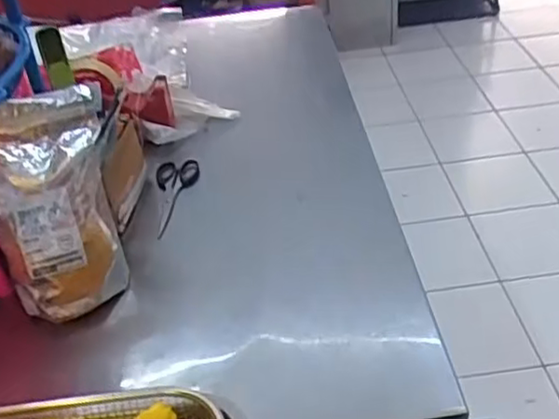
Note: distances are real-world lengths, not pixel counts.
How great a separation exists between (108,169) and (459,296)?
129.0 centimetres

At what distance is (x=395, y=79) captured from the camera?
8.505 ft

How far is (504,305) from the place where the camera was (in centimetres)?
184.5

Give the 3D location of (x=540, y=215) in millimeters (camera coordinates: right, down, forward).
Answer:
(789, 18, 2040)

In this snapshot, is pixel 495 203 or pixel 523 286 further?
pixel 495 203

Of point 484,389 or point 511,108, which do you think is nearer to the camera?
point 484,389

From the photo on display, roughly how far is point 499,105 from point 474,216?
0.679m

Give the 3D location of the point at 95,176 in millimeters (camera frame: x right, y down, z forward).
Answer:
(-199, -36, 738)

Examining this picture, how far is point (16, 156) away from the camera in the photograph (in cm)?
72.1

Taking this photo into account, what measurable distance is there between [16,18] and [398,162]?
153.4cm

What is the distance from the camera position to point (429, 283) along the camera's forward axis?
1847mm

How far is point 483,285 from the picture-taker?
1875 mm

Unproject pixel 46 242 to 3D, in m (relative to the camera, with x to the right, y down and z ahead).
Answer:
(-0.244, 0.035, 0.712)

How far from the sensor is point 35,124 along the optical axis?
0.715m

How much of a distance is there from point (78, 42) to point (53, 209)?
0.647 metres

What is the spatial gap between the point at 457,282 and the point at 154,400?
144.5cm

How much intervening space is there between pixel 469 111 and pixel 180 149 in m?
1.755

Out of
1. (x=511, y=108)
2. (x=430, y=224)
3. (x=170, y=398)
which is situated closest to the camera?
(x=170, y=398)

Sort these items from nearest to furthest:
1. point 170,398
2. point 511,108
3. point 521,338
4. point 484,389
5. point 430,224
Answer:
point 170,398 → point 484,389 → point 521,338 → point 430,224 → point 511,108

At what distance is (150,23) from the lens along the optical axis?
1.245 meters

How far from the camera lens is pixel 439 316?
1.817 metres

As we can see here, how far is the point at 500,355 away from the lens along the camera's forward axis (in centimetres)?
175.9

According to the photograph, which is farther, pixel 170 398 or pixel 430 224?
pixel 430 224
